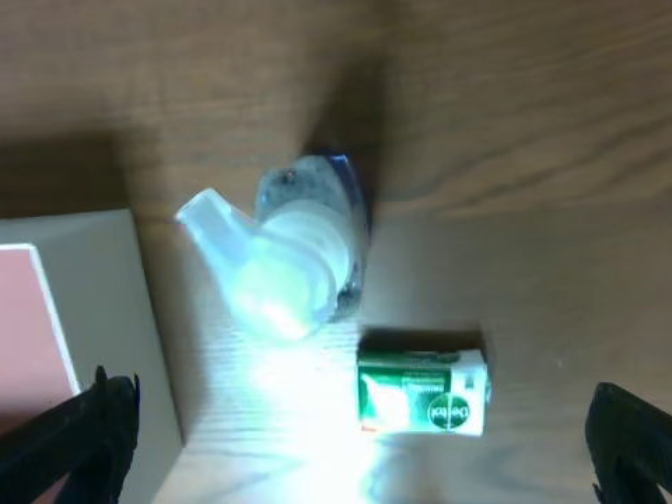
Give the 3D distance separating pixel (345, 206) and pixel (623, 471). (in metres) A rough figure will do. Straight line: 0.14 metres.
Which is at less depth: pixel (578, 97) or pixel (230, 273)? I'd say pixel (230, 273).
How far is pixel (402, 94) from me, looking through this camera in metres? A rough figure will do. It's about 0.28 metres away.
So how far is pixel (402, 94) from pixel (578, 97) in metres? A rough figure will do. That's roughly 0.11 metres.
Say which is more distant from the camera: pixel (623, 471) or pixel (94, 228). It would be pixel (94, 228).
